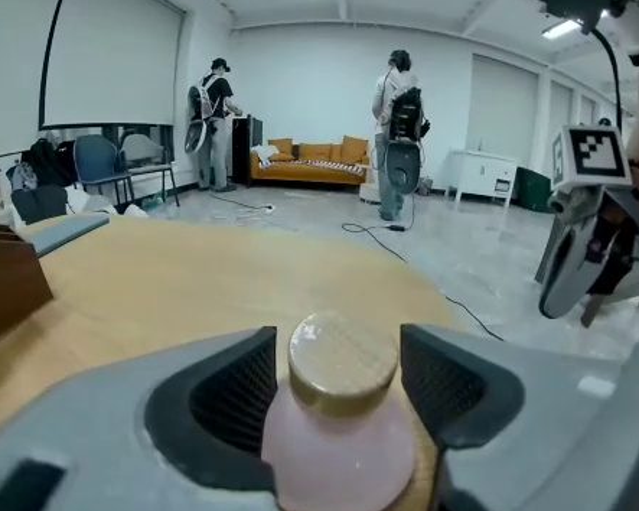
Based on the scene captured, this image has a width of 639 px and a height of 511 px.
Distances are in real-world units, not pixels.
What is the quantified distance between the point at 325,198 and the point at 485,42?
3.74 meters

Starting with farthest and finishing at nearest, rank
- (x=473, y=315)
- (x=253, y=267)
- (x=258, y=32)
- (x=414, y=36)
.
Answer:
(x=258, y=32) → (x=414, y=36) → (x=473, y=315) → (x=253, y=267)

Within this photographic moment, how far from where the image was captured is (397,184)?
172.1 cm

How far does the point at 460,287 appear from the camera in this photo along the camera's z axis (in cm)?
99.8

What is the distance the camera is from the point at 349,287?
0.26m

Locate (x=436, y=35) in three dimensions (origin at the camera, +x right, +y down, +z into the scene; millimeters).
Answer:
(1796, -3441, 2073)

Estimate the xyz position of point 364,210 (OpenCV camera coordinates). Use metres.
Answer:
(0.470, -0.477, 2.221)

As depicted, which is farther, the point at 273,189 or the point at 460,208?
the point at 273,189

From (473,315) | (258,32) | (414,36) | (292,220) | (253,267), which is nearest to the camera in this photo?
(253,267)

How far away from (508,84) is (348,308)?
15.678 ft

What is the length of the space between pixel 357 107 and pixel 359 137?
489 mm

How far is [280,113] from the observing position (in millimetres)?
3075

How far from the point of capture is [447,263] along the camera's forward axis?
122.5 cm

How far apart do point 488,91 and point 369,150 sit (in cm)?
239.4

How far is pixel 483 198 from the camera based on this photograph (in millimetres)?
3036

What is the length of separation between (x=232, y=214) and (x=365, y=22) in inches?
135.08

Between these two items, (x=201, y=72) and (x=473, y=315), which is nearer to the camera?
(x=473, y=315)

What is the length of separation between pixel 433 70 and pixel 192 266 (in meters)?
4.05

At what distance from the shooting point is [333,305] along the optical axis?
0.23m

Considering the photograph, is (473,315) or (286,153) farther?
(286,153)

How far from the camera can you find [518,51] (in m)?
1.73

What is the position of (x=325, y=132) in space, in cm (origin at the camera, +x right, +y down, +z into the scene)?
(6.3, -196.3, 312.2)

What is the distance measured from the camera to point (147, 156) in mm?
1918
